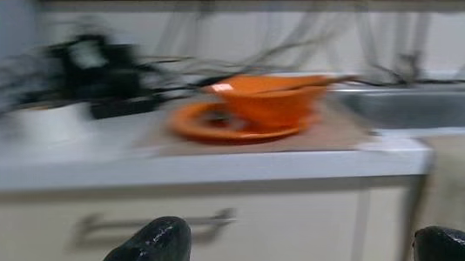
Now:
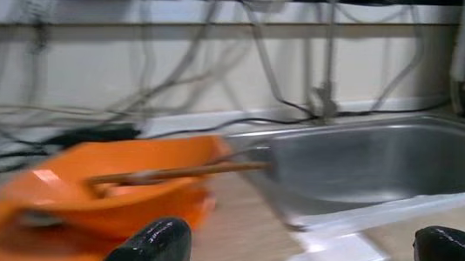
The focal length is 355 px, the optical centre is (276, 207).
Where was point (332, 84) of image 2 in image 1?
[421, 53]
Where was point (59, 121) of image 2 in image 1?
[205, 71]
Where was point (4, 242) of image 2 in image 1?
[197, 124]
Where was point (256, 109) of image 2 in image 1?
[352, 72]
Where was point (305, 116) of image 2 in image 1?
[394, 80]
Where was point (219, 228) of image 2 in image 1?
[320, 130]
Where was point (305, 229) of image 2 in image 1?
[377, 134]
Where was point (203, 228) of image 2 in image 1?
[310, 129]
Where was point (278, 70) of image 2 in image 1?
[374, 39]
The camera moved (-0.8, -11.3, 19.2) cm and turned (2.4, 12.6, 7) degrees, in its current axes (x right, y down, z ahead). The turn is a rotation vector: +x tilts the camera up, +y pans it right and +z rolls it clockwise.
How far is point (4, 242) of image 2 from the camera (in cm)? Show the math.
Match in image 1: (197, 124)
Lens distortion: small
Corrected for the turn = (197, 124) rotated by (-2.4, -12.6, -7) degrees = (101, 149)
Disparity in x = 101 - 4 = 97 px
Pixels from centre = 101 - 276 = -175 px
Depth = (focal length * move right - pixels from centre * move ahead) / disparity = (355 * (-0.8) - (-175) * 19.2) / 97 = (-284 - (-3360)) / 97 = 3076 / 97 = 31.7 cm
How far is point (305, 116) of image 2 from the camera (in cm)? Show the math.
Match in image 1: (394, 80)
Lens distortion: small
Corrected for the turn = (394, 80) rotated by (-2.4, -12.6, -7) degrees = (297, 93)
Disparity in y = 93 - 116 = -23 px
Pixels from centre = 93 - 207 = -114 px
Depth = (focal length * move down - pixels from centre * move ahead) / disparity = (355 * (-11.3) - (-114) * 19.2) / (-23) = (-4011.5 - (-2188.8)) / (-23) = -1822.7 / (-23) = 79.2 cm
